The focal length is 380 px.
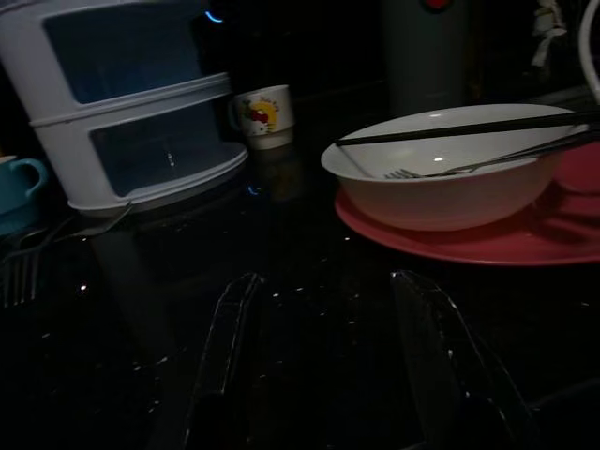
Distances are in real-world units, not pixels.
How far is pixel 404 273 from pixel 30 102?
0.438 m

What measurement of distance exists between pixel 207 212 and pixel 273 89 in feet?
0.977

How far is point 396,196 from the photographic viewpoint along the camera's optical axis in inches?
8.35

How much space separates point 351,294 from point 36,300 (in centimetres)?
23.5

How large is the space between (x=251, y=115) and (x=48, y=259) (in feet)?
1.045

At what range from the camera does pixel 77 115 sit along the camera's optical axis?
0.372 metres

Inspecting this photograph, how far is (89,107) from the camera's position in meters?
0.374

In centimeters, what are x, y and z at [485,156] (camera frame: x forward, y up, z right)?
(28.1, 5.0, 13.5)

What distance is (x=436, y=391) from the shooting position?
7.5 centimetres

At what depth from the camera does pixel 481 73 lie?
0.613 metres

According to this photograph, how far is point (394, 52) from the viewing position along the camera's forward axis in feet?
1.769

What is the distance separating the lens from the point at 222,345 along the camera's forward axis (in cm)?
7.5

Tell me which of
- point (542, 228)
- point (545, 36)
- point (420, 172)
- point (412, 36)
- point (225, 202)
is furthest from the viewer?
point (545, 36)

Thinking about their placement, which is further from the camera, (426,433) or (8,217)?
(8,217)

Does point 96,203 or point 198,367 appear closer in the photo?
point 198,367

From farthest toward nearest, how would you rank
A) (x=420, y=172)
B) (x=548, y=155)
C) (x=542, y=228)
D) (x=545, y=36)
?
(x=545, y=36)
(x=420, y=172)
(x=542, y=228)
(x=548, y=155)

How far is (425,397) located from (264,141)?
0.516m

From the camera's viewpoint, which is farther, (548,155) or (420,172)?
(420,172)

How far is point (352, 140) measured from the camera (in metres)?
0.291

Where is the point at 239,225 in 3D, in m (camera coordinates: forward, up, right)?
(0.334, -0.002, -0.056)

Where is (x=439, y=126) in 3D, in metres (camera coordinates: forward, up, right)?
(0.308, 0.079, 0.110)

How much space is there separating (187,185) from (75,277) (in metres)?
0.168

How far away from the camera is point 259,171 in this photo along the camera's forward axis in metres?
0.480
